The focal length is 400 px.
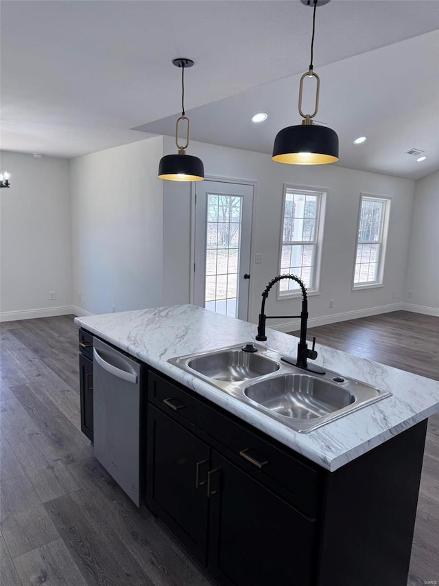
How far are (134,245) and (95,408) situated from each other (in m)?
2.77

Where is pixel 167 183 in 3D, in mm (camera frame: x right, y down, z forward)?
(-565, -1182, 4316)

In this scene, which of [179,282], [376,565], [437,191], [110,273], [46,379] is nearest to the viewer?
[376,565]

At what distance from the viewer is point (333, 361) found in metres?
1.88

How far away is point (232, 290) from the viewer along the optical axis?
17.0 ft

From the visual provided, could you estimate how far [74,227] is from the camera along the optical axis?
6.31 metres

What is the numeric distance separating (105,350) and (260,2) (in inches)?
72.7

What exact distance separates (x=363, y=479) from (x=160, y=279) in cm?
344

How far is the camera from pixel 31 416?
10.4ft

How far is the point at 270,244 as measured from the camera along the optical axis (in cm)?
550

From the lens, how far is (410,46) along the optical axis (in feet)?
10.9

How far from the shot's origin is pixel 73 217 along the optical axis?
6.32 m

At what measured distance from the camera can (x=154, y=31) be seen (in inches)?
79.2

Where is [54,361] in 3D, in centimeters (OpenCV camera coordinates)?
(-181, 75, 440)

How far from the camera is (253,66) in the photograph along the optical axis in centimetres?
244

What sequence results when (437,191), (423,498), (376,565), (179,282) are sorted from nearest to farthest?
(376,565), (423,498), (179,282), (437,191)

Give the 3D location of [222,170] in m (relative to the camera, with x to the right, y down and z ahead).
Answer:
(0.04, -1.47, 4.80)

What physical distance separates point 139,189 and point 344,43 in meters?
2.99

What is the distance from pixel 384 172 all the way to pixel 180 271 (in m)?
4.29

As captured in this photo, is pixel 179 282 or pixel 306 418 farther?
pixel 179 282

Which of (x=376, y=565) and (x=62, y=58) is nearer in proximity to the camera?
(x=376, y=565)

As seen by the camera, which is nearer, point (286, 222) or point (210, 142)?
point (210, 142)

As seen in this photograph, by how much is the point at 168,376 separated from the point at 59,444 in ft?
4.97
